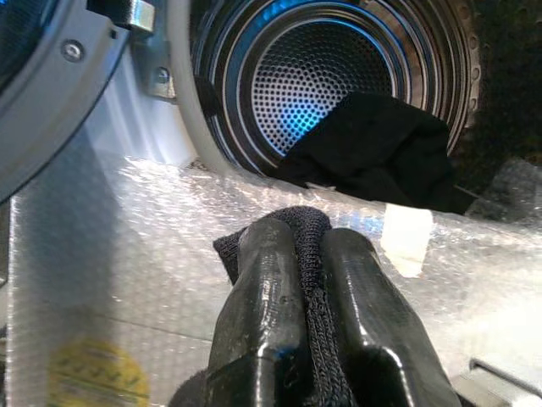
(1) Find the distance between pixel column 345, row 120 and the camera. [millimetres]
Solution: 368
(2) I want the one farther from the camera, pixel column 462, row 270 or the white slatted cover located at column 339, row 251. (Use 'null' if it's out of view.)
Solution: null
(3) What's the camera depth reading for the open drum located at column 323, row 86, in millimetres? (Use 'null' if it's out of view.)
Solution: 802
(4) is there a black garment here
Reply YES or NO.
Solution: YES.
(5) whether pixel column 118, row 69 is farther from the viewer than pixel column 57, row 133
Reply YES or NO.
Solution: YES.
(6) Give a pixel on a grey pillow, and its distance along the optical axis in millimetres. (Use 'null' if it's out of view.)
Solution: null
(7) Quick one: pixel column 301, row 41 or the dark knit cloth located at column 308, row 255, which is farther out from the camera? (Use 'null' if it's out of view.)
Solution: pixel column 301, row 41
